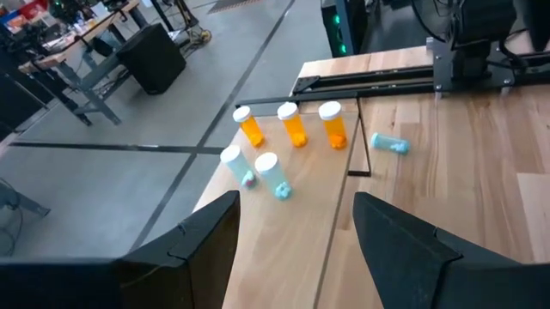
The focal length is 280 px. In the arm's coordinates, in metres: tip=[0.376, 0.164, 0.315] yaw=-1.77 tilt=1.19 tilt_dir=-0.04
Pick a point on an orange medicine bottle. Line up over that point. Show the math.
Orange medicine bottle: pixel (287, 111)
Going straight down, the gripper lands: below the picture
Gap right in the picture ~ -0.038 m
Gap up in the picture ~ 0.230 m
Picture right, in the arm's axes = (cos(yaw), sin(yaw)) = (cos(-1.77), sin(-1.77)) = (-0.198, -0.980)
Picture up, in the arm's axes = (-sin(yaw), cos(yaw)) = (0.980, -0.198)
Move = gap right * picture right + gap up * picture up = -0.038 * (-0.198, -0.980) + 0.230 * (0.980, -0.198) = (0.233, -0.008) m
Target = tip + move = (0.376, 0.164) + (0.233, -0.008) = (0.609, 0.156) m
Distance to move = sqrt(0.233**2 + (-0.008)**2) = 0.233 m
Already lined up (within 0.02 m)? 0.233 >= 0.02, so no
